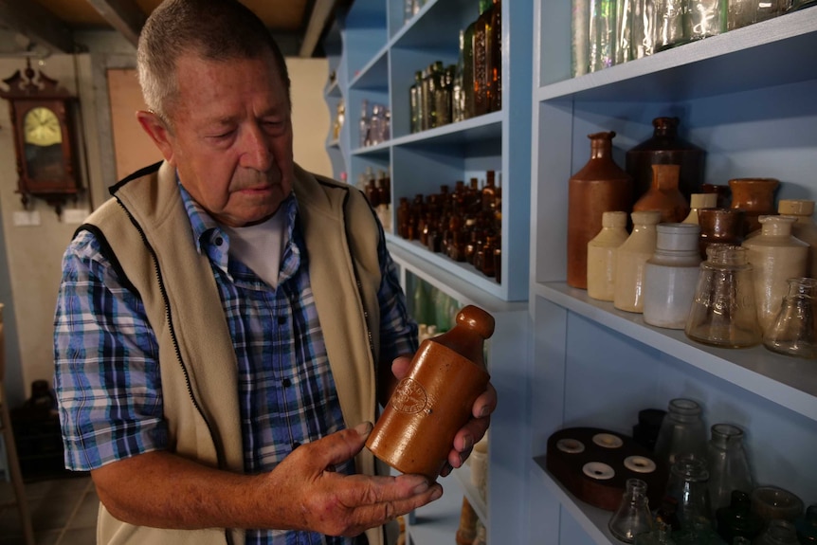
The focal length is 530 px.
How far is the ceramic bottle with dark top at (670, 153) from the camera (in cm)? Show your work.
Edges: (675, 117), (636, 200)
True size ≈ 16.4 cm
Apparent size = sqrt((675 - 636)^2 + (200 - 117)^2) = 92 px
Distance from the camera = focal length * true size / apparent size = 530 * 16.4 / 92 = 94.5 cm
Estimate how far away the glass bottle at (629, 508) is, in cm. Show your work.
Edges: (644, 481), (619, 540)
True size ≈ 10.2 cm
Apparent size = sqrt((644 - 619)^2 + (540 - 481)^2) = 64 px
Distance from the camera = focal length * true size / apparent size = 530 * 10.2 / 64 = 84.5 cm
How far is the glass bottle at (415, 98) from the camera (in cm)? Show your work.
Edges: (416, 71), (415, 132)
True size ≈ 22.6 cm
Apparent size = sqrt((416 - 415)^2 + (132 - 71)^2) = 61 px
Distance from the camera = focal length * true size / apparent size = 530 * 22.6 / 61 = 196.4 cm
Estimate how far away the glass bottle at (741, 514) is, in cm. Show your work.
Edges: (732, 491), (732, 544)
True size ≈ 7.9 cm
Apparent size = 544 - 491 = 53 px
Distance from the camera = focal length * true size / apparent size = 530 * 7.9 / 53 = 79.0 cm
